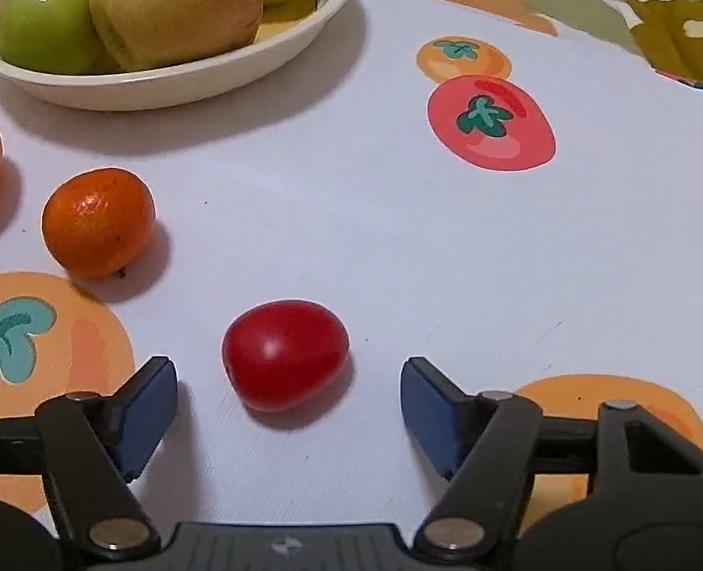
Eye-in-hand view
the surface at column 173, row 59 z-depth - 19.0 centimetres
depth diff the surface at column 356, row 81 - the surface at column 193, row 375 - 7.8 centimetres
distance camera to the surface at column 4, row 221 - 18.9 centimetres
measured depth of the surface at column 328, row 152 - 21.9 centimetres
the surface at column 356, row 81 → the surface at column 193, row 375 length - 15.1 centimetres
